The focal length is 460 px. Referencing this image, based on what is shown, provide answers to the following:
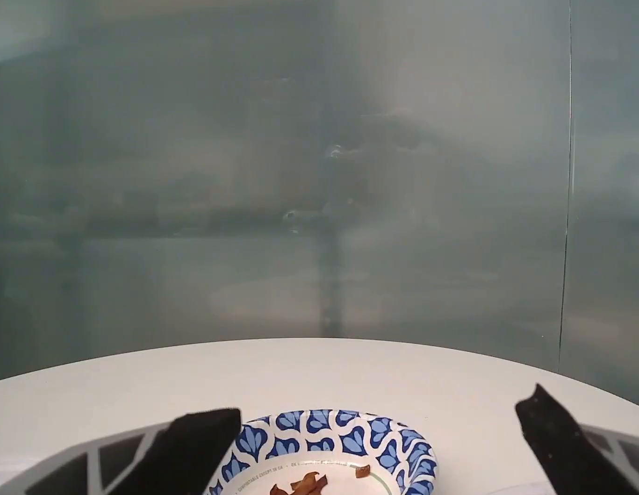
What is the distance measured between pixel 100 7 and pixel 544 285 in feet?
3.425

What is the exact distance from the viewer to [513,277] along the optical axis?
793 millimetres

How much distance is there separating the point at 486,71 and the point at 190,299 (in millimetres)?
710

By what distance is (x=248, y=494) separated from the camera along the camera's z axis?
33.1cm

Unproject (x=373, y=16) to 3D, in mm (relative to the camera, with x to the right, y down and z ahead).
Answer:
(91, -417, 816)

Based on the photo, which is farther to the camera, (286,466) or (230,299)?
(230,299)

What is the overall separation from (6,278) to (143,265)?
0.379 metres

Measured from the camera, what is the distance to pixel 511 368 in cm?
59.6

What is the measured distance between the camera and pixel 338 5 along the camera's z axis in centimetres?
82.9

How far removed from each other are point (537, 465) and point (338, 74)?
719mm

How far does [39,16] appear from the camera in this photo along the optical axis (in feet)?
3.193

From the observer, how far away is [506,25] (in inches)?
30.06

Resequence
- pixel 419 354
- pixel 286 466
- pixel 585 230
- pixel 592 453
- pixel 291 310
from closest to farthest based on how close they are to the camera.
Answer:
pixel 592 453 < pixel 286 466 < pixel 419 354 < pixel 585 230 < pixel 291 310

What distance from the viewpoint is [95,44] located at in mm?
945

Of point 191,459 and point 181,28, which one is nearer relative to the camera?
point 191,459

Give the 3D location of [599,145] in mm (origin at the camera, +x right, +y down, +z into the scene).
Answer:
(487, -189, 741)

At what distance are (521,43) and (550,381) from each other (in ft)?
1.900

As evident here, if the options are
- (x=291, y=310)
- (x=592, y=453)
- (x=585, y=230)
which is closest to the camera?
(x=592, y=453)

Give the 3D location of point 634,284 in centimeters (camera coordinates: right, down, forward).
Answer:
(57.2, 5.9, 74.4)

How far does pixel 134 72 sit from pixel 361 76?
1.491 ft

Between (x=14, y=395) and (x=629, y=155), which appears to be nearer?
(x=14, y=395)

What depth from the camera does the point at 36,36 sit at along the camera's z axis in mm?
977

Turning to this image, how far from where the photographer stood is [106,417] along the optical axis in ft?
1.612
